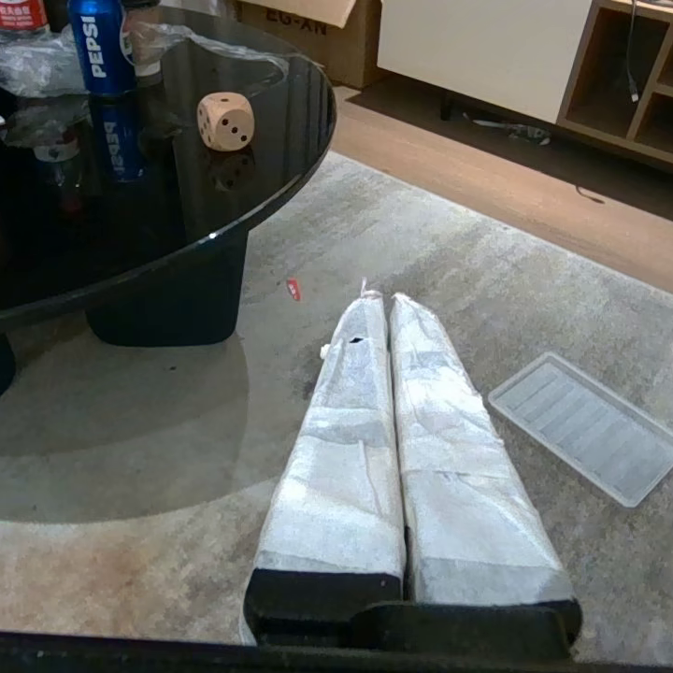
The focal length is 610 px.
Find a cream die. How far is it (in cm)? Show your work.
Position in the image: (226, 120)
Opposite edges: (225, 92), (225, 151)
Size in the image = 151 - 92 = 59 px
Physical size: about 6.2 cm
Distance from the camera = focal length * physical size / size in the image = 610 * 6.2 / 59 = 64.1 cm
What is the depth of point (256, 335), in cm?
108.1
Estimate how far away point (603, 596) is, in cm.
76.0
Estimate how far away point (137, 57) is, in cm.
78.8
